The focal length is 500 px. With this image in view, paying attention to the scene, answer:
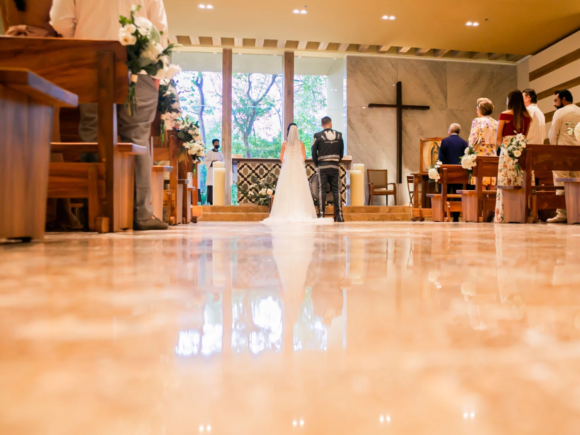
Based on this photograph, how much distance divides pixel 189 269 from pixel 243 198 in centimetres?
906

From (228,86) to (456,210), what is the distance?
21.9ft

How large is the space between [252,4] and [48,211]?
7247 millimetres

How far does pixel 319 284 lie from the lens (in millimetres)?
804

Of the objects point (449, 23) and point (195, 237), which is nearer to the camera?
point (195, 237)

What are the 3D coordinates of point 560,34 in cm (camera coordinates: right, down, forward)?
(561, -380, 1038)

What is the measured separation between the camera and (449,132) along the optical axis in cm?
769

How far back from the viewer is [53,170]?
275cm

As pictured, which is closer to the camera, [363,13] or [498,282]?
[498,282]

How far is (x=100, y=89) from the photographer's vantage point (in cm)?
273

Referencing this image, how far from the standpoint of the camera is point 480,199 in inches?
247

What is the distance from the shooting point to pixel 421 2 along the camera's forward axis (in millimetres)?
8932

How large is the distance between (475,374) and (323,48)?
1203 centimetres

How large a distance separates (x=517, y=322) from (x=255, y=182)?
9829mm

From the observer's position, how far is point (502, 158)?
5530 mm

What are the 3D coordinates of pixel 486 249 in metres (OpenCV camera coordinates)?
(0.64, 0.10, 1.64)

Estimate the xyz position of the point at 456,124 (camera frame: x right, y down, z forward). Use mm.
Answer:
(2402, -1344, 7256)

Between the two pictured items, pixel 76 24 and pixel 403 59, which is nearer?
pixel 76 24

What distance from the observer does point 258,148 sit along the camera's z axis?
12.4 metres

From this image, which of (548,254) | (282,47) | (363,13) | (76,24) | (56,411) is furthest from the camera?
(282,47)

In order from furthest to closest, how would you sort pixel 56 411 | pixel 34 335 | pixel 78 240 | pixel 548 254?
pixel 78 240 → pixel 548 254 → pixel 34 335 → pixel 56 411

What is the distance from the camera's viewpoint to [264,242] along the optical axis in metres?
2.01

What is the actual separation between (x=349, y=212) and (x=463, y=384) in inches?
377
